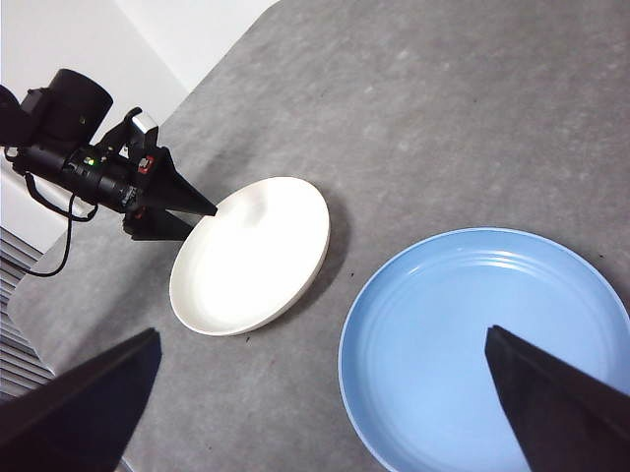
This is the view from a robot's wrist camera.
How should the TCP move, along its own three axes, to reach the blue plate at column 418, row 392?
(A) 2.7 in right / 6.1 in up / 6.2 in forward (B) 2.7 in left / 6.1 in up / 6.2 in forward (C) 2.7 in left / 6.1 in down / 6.2 in forward (D) 2.7 in right / 6.1 in down / 6.2 in forward
=> D
Tell me which way, left or right, the TCP should go for the white plate at column 248, row 260.
(A) right (B) left
=> B
Please estimate how far the white plate at column 248, row 260 lies ahead of the gripper tips along its pointing axis.
(A) 27.3 in (B) 13.7 in (C) 6.9 in (D) 3.5 in
=> B
